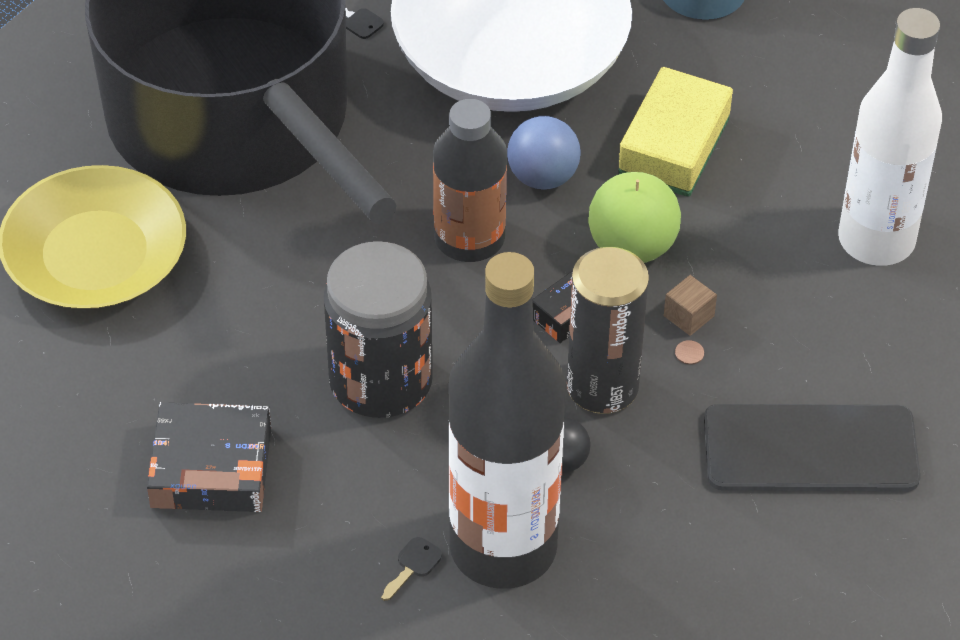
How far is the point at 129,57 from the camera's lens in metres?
2.123

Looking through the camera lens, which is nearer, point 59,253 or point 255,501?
point 255,501

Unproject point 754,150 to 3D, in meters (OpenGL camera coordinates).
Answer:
(0.218, 0.134, -2.070)

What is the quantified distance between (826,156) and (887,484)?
32.1 centimetres

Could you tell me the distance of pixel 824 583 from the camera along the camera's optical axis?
1.819 m

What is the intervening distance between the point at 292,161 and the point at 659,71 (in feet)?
0.987

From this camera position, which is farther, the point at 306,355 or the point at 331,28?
the point at 331,28

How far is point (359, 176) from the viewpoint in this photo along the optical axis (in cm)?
186.5

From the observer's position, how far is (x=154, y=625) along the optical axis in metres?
1.794

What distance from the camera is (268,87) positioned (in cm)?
195.3

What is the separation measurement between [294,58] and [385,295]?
1.213 feet

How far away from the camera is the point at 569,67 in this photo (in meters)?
2.118

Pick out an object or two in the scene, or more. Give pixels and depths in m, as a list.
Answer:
- pot (234, 123): 1.972 m
- can (606, 329): 1.826 m

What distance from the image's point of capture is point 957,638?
5.878ft

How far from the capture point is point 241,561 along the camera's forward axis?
182.7cm

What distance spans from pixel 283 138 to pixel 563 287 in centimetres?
24.8

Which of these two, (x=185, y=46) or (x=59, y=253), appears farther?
(x=185, y=46)

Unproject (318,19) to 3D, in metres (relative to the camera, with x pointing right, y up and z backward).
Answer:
(-0.130, 0.242, -2.106)
